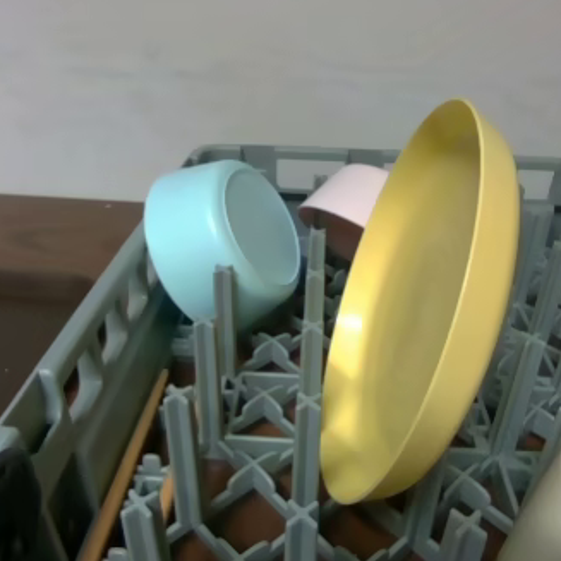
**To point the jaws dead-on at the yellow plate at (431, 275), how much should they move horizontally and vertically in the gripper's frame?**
right: 6.5 centimeters / down: 4.0 centimeters

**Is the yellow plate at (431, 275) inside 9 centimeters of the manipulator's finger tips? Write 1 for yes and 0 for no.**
0

